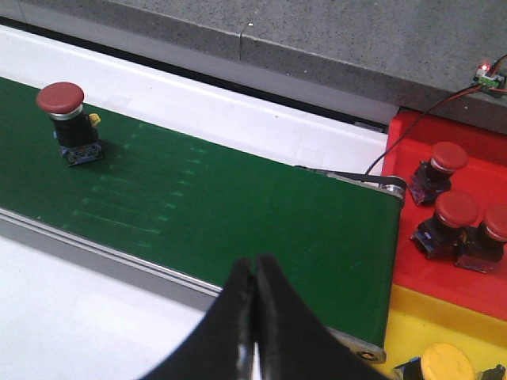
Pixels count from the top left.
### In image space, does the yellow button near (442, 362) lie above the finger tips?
no

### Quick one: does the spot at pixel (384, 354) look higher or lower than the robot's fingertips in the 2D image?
lower

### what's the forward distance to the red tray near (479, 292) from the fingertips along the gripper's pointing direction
~236 millimetres

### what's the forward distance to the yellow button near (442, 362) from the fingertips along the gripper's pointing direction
~123 millimetres

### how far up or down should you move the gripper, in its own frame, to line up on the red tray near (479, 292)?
down 174 millimetres

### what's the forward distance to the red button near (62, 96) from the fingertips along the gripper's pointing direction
~238 millimetres

